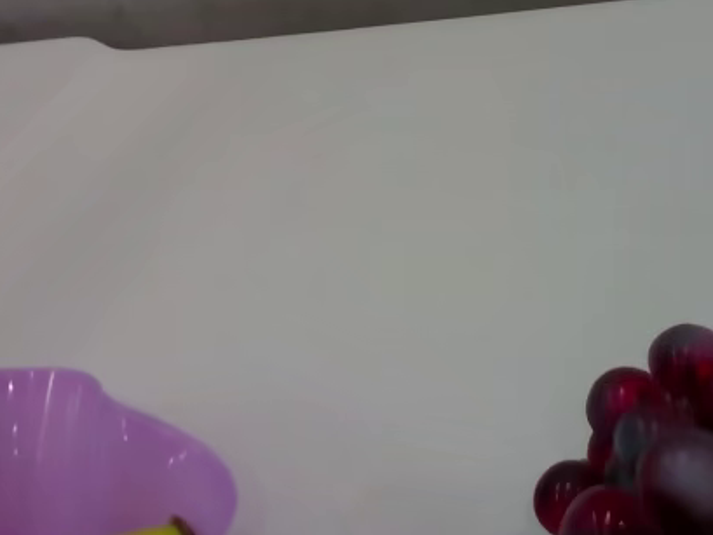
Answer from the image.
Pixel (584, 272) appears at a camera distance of 35.3 centimetres.
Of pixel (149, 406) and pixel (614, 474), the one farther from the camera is pixel (149, 406).
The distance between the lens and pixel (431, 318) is 35.8 centimetres.
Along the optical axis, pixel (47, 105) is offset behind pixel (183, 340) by 20.7 centimetres.
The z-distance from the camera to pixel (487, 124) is 44.6 centimetres.
